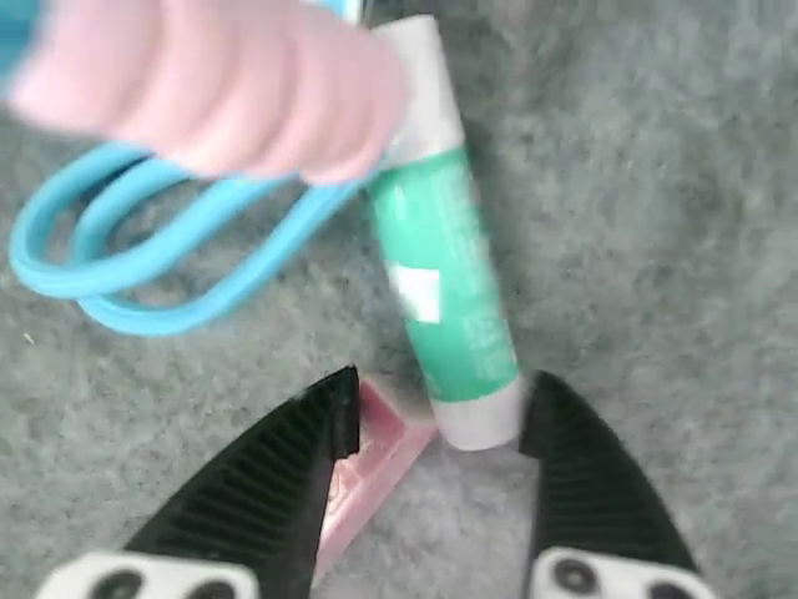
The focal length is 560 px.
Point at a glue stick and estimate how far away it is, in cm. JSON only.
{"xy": [430, 231], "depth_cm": 10.9}
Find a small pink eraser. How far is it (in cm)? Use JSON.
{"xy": [394, 433], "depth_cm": 12.9}
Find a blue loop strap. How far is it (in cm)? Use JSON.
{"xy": [92, 277], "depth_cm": 11.0}
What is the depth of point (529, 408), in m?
0.124
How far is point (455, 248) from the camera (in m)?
0.111
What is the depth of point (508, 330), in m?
0.124
